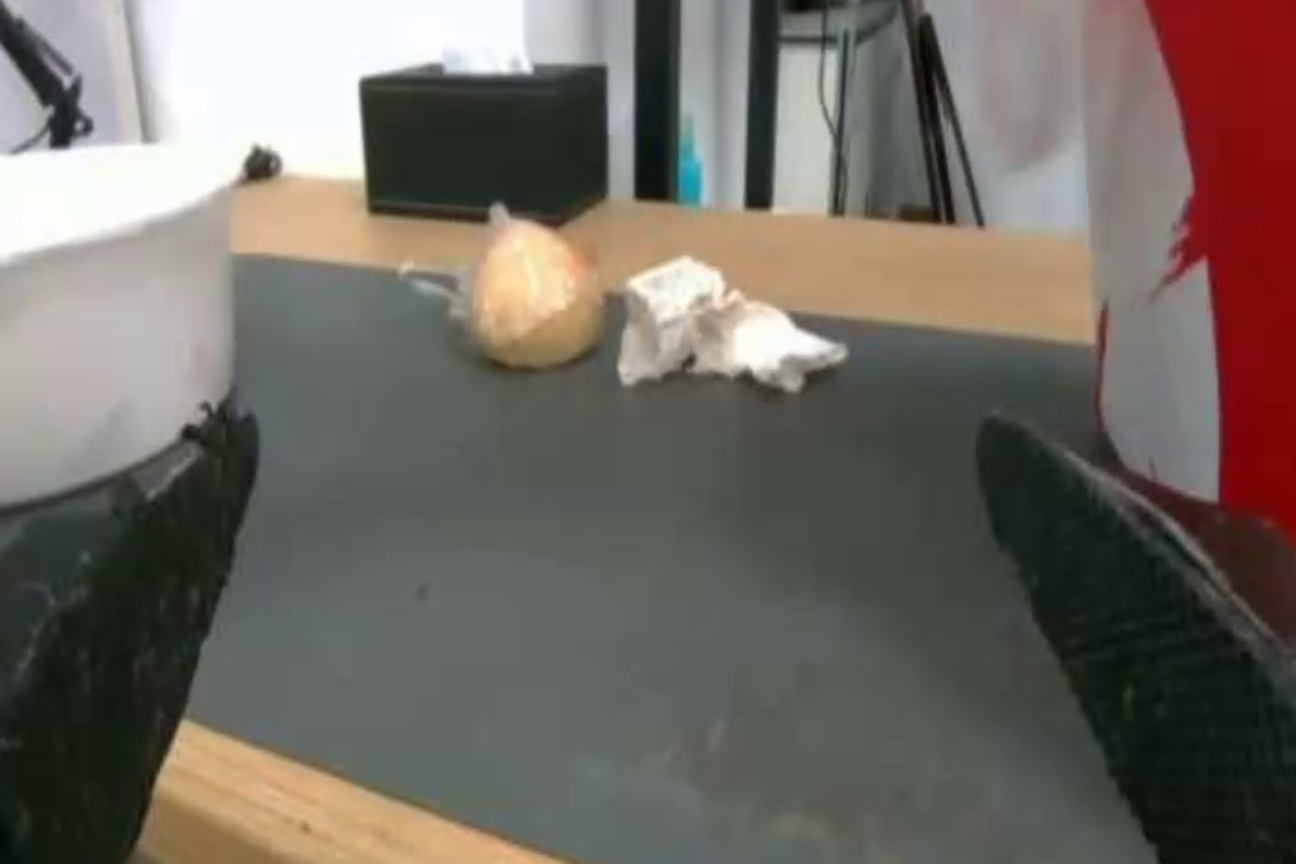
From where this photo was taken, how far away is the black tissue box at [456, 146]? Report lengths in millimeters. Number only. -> 797
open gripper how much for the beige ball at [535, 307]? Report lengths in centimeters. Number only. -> 7.5
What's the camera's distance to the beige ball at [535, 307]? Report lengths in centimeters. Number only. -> 49.6
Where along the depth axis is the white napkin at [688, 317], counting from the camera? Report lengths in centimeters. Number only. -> 47.2
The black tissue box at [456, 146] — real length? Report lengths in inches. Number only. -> 8.8
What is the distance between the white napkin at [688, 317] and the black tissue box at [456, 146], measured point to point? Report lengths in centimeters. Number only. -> 39.0
